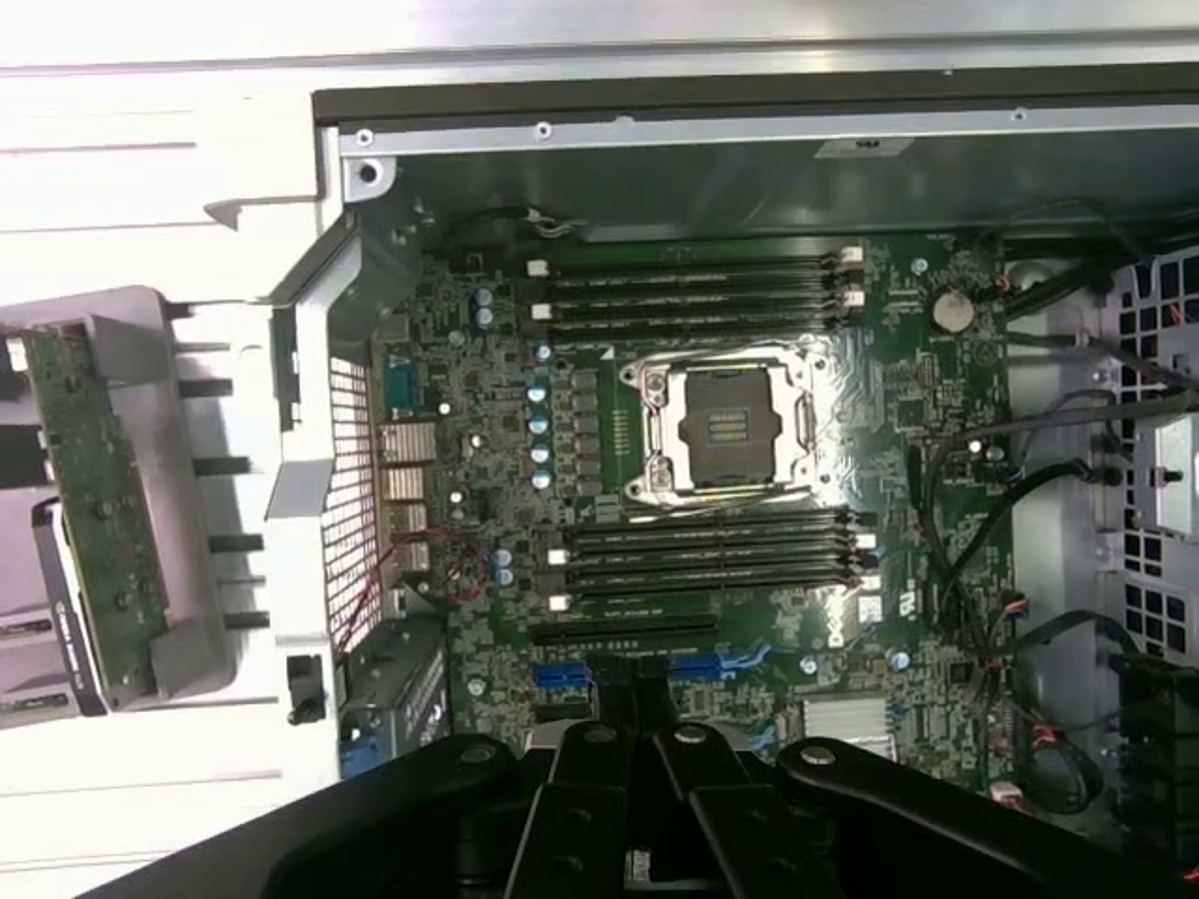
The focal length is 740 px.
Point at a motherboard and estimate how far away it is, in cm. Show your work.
Pixel: (656, 448)
Edges: (387, 515), (917, 512)
Span in the image = sqrt((917 - 387)^2 + (515 - 512)^2) = 530 px
Physical span: about 25.8 cm
Distance = focal length * physical span / span in the image = 740 * 25.8 / 530 = 36.0 cm
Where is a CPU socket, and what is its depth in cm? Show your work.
Pixel: (725, 416)
Edges: (642, 431), (814, 418)
Span in the image = sqrt((814 - 642)^2 + (431 - 418)^2) = 172 px
Physical span: about 8.4 cm
Distance = focal length * physical span / span in the image = 740 * 8.4 / 172 = 36.1 cm
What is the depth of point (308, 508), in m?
0.21
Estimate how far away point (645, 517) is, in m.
0.36
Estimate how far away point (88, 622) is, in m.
0.29
